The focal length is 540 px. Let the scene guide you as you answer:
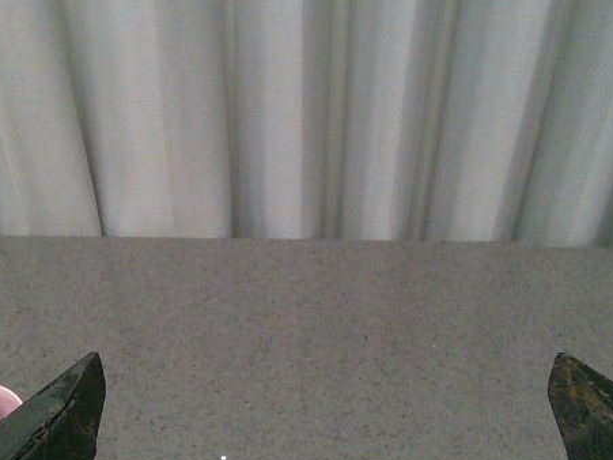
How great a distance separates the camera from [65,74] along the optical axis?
610mm

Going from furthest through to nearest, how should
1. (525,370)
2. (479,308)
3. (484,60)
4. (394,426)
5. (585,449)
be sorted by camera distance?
(484,60)
(479,308)
(525,370)
(394,426)
(585,449)

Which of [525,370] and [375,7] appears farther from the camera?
[375,7]

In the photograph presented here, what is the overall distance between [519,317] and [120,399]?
0.417m

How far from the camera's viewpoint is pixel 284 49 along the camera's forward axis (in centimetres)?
61.0

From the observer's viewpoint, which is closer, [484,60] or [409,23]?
[409,23]

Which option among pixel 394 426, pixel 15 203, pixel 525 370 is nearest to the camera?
pixel 394 426

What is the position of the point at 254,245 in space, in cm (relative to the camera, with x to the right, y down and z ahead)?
(-6.9, 2.1, 71.1)

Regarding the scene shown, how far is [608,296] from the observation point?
2.083ft

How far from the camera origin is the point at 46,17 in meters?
0.572

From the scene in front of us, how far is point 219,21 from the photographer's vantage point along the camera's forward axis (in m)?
0.603

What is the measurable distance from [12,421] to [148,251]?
2.078ft

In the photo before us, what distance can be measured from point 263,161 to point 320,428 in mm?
354

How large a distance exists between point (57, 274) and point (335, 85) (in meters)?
0.408

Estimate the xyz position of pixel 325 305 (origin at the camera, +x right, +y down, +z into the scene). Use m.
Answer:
(0.020, 0.083, 0.598)

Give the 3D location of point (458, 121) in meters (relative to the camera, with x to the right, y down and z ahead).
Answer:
(0.190, -0.135, 0.693)

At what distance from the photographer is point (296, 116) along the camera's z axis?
2.120 feet

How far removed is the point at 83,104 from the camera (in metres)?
0.640

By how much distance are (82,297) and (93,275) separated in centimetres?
4.5

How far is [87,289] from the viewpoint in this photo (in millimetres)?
610

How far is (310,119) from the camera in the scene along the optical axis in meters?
0.659

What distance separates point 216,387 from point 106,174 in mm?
342
